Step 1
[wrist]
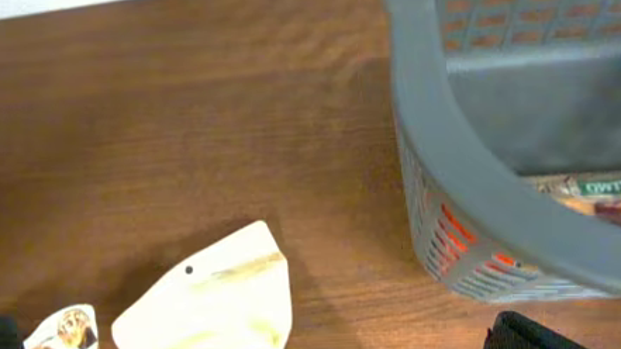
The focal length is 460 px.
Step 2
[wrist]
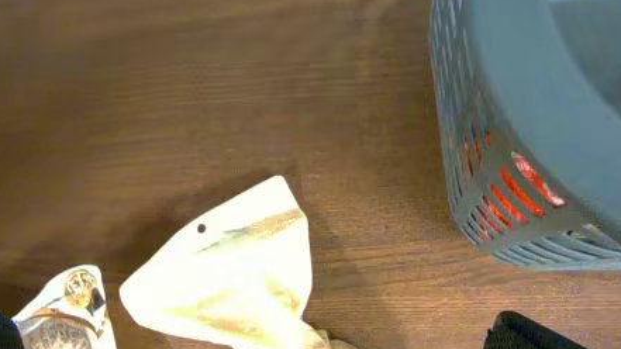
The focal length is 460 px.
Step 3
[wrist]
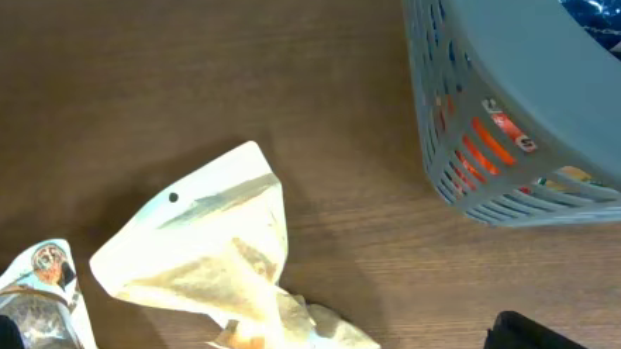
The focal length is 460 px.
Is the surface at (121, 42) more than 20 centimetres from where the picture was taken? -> Yes
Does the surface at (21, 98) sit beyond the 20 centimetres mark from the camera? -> Yes
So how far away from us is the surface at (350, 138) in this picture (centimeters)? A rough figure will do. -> 38
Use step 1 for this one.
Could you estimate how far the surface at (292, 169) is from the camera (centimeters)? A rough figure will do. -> 45
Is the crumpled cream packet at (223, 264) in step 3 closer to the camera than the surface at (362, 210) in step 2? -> Yes
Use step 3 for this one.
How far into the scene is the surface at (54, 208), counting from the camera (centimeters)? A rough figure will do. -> 38
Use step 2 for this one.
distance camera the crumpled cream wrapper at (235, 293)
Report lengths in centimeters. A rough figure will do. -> 33
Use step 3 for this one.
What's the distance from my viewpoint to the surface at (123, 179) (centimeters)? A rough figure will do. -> 38
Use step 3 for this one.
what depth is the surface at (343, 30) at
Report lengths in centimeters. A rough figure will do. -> 41
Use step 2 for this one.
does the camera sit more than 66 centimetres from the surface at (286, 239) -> No
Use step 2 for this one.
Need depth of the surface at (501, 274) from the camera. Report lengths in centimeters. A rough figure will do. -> 36
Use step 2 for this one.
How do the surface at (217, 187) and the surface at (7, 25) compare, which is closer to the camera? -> surface at (217, 187)
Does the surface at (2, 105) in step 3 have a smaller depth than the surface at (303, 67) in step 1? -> Yes
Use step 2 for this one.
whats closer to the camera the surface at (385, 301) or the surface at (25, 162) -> surface at (385, 301)
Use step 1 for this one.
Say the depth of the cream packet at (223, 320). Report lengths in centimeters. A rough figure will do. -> 36
